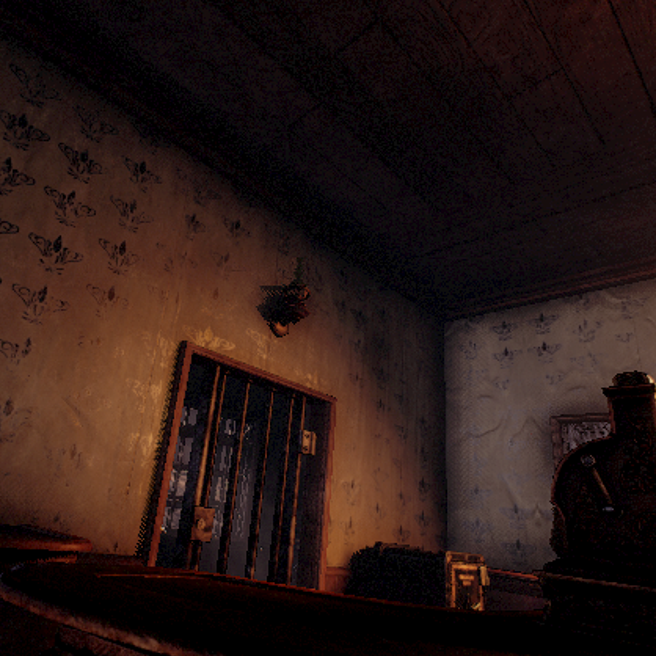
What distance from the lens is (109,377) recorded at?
297 cm

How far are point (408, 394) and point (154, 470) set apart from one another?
321cm

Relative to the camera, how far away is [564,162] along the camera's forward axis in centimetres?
410

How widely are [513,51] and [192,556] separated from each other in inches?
149

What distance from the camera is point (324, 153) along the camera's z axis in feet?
13.4

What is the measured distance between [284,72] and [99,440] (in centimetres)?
266

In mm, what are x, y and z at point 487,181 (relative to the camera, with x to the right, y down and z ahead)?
(1285, -1207, 4332)

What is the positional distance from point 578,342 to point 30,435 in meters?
5.12

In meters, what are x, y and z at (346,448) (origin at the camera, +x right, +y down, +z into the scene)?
(0.15, 1.09, 4.62)

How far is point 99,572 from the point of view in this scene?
1.09 metres

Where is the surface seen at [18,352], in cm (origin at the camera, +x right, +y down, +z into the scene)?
(-171, 14, 258)

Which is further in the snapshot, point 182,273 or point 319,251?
point 319,251

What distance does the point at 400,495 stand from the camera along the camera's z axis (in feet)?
16.9

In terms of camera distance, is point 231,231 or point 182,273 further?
point 231,231

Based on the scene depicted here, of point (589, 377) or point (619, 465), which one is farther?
point (589, 377)

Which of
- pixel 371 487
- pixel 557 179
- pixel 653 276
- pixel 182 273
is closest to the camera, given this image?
pixel 182 273

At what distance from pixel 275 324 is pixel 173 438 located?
137 cm

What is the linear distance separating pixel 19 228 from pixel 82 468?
1438 millimetres

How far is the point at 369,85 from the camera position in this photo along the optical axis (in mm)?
3451

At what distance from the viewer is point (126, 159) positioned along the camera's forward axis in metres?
3.36

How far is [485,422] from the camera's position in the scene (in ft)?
19.1

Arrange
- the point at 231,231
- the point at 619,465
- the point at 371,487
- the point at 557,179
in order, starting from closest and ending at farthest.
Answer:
the point at 619,465 < the point at 231,231 < the point at 557,179 < the point at 371,487

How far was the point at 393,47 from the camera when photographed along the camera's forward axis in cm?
319
